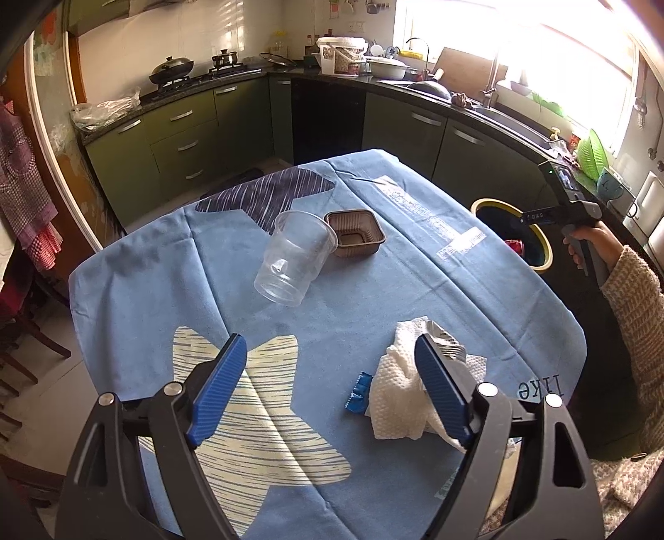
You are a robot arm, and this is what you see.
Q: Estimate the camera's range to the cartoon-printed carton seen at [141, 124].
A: I'd need a view that shows the cartoon-printed carton, and this one doesn't.
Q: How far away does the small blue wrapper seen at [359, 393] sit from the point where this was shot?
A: 21 cm
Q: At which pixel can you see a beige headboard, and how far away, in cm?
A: I can't spot any beige headboard.
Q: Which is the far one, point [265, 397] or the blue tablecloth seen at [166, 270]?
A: The blue tablecloth seen at [166, 270]
